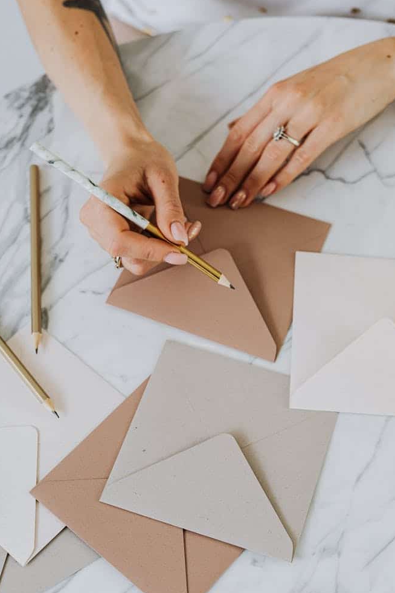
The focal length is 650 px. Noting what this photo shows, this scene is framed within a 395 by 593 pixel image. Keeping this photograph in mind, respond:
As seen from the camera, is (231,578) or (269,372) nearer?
(231,578)

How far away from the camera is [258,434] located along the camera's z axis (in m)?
0.58

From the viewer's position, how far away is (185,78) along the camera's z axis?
0.82 metres

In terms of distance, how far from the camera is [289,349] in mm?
627

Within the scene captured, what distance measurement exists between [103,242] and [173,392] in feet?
0.52

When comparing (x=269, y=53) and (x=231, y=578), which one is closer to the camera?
(x=231, y=578)

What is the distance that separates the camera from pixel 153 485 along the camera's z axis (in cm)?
55

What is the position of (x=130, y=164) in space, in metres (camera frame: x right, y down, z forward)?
(-0.07, -0.13, 0.67)

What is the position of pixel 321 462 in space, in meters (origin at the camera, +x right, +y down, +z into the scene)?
(0.11, 0.15, 0.56)

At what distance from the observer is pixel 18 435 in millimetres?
590

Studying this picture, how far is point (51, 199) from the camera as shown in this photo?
29.2 inches

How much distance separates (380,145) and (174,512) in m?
0.48

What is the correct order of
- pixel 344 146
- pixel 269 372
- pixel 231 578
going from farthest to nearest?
pixel 344 146
pixel 269 372
pixel 231 578

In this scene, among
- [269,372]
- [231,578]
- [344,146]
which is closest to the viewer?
[231,578]

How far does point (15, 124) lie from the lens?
798 millimetres

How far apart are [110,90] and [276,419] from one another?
1.38 feet

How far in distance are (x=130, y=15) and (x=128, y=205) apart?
49cm

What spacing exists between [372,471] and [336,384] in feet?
0.27

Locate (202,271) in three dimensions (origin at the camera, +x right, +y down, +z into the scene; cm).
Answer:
(0, -2, 60)

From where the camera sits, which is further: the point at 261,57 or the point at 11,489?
the point at 261,57

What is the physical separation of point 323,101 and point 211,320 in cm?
29

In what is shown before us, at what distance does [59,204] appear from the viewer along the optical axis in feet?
2.41

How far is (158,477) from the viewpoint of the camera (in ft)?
1.82
